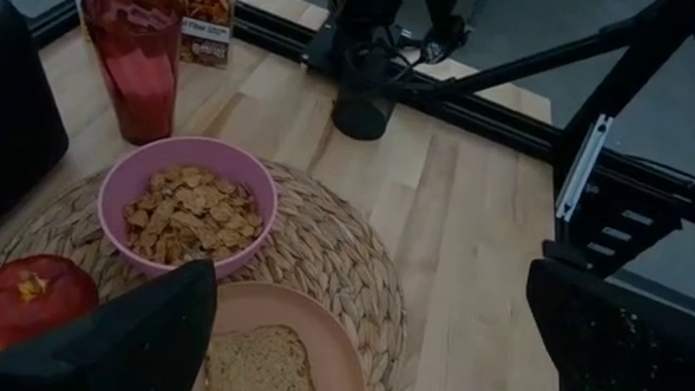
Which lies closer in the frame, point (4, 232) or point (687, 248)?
point (4, 232)

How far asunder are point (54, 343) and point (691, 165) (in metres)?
3.13

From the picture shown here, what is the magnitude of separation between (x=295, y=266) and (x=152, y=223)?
144 mm

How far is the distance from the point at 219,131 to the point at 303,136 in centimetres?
10.9

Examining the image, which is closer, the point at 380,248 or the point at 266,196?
the point at 266,196

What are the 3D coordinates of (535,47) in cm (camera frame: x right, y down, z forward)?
(120.6, -94.8, 290.6)

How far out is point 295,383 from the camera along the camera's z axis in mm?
371

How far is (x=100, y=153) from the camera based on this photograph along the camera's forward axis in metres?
0.50

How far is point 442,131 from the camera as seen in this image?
2.257ft

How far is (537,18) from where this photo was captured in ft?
10.51

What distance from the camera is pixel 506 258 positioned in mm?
556

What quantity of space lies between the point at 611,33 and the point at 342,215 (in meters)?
0.41

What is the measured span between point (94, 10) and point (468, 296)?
0.48 m

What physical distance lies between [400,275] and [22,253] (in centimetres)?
37.0

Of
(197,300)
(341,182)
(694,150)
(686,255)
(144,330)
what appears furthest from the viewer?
(694,150)

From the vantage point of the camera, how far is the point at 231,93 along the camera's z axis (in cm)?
62.1

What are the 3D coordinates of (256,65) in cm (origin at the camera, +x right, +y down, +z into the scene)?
(-13.6, -19.4, 67.4)

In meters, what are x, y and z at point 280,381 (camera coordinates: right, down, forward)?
(-0.056, 0.155, 0.367)

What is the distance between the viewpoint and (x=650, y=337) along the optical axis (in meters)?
0.07

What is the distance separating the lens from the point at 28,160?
1.364 feet

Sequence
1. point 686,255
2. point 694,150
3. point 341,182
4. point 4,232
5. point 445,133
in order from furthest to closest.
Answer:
point 694,150 → point 686,255 → point 445,133 → point 341,182 → point 4,232

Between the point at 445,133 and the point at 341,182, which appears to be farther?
the point at 445,133

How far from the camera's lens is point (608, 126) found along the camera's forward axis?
62.5 cm
